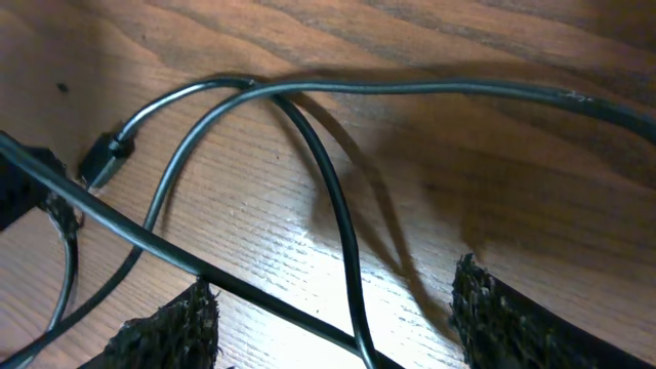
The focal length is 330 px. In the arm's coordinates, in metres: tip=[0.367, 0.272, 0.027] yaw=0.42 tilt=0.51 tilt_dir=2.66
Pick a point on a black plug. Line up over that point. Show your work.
Black plug: at (110, 152)
Where the gripper would land: (349, 276)
Gap right in the picture ≈ -0.115 m
Gap up in the picture ≈ 0.047 m
Picture right, in the arm's axes = (cos(yaw), sin(yaw)) = (cos(0.42), sin(0.42)) = (0.913, 0.408)
Picture up, in the arm's axes = (-sin(yaw), cos(yaw)) = (-0.408, 0.913)
Move = gap right × picture right + gap up × picture up = -0.115 × (0.913, 0.408) + 0.047 × (-0.408, 0.913) = (-0.124, -0.004) m
Target = tip + move = (0.367, 0.272) + (-0.124, -0.004) = (0.243, 0.268) m
Length of the move = √((-0.124)² + (-0.004)²) = 0.124 m
Lined up before moving (within 0.02 m)? 0.124 ≥ 0.02, so no
